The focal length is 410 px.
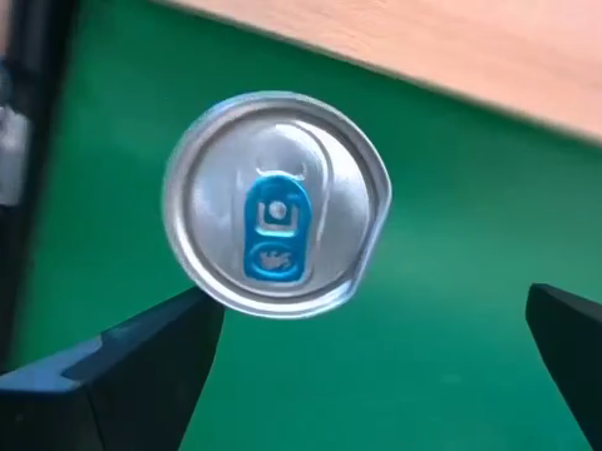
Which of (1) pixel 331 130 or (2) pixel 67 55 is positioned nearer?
(1) pixel 331 130

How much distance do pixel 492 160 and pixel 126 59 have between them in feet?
0.68

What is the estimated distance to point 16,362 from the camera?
276mm

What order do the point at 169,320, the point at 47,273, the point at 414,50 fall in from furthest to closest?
the point at 47,273 > the point at 414,50 > the point at 169,320

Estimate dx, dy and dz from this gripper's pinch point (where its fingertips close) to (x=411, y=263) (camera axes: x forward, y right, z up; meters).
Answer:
(0.122, 0.044, -0.002)

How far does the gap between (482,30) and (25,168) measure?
0.23 m

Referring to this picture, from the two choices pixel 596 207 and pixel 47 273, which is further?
pixel 47 273

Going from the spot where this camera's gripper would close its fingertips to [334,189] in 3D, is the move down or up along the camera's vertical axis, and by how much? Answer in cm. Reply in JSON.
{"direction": "up", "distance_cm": 2.8}

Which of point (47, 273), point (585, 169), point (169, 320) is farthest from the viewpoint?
point (47, 273)

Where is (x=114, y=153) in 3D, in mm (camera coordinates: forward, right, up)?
(240, -104, 41)

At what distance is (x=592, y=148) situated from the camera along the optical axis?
0.20 m

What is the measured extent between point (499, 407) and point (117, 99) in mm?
290

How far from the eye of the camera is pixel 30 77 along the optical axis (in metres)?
0.22

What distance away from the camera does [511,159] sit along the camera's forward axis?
0.691ft

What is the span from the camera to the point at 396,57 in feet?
0.54

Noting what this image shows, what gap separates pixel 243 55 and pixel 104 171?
103 millimetres

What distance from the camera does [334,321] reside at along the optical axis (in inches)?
9.55

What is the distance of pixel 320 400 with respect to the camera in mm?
254

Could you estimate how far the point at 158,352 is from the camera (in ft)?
0.25

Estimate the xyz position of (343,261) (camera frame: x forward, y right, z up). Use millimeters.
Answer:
(93, 10, -8)

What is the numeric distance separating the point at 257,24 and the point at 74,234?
168mm

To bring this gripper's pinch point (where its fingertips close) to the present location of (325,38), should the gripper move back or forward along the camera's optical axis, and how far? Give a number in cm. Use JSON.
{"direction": "forward", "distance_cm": 6.0}

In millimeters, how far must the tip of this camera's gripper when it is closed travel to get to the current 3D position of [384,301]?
134

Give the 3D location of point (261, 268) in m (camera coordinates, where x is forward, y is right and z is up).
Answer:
(0.093, -0.009, -0.010)

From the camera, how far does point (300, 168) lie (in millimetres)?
91

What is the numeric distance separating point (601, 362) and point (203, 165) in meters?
0.09

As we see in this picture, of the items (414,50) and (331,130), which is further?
(414,50)
